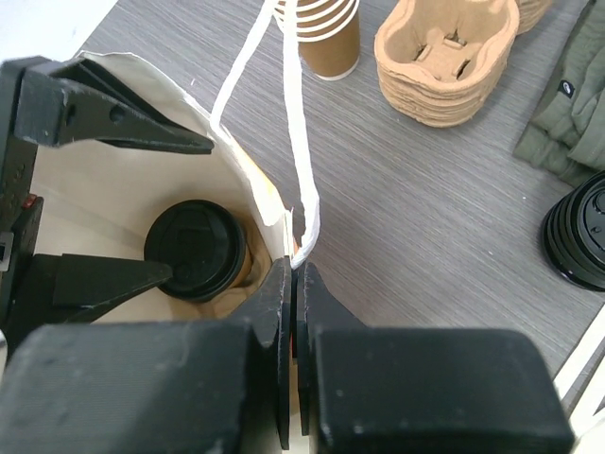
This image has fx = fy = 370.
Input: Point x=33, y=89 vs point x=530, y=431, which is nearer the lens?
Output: point x=530, y=431
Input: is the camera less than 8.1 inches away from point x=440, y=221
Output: no
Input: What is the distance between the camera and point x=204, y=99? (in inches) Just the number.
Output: 19.9
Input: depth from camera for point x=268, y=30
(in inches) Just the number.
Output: 19.7
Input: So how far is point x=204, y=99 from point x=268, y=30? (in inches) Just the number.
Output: 5.1
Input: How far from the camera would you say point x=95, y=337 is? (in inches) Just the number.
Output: 1.4
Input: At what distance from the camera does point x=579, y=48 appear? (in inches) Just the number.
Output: 13.5
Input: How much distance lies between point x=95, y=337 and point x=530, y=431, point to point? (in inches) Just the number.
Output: 1.5
